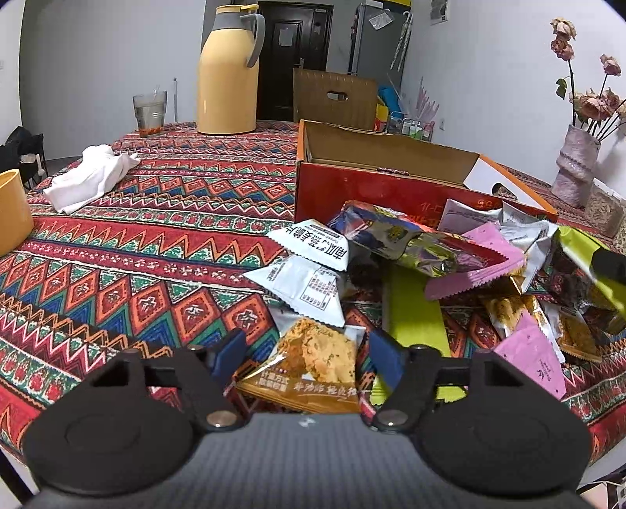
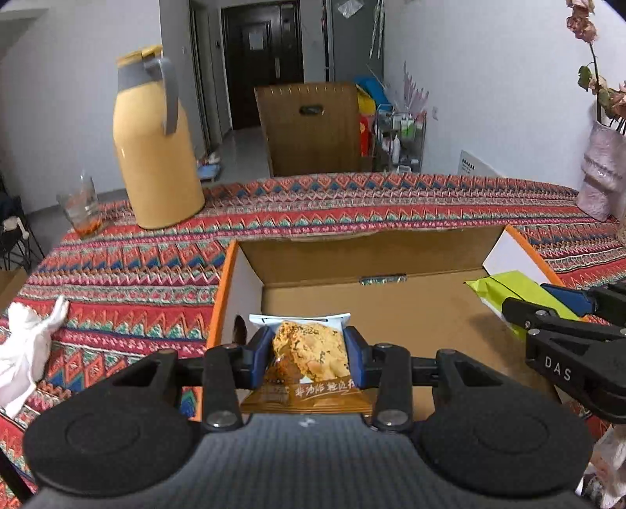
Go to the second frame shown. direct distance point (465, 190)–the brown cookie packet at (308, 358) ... 22.1 inches
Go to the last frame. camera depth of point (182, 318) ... 11.8 inches
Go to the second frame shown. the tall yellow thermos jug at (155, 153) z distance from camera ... 15.4 inches
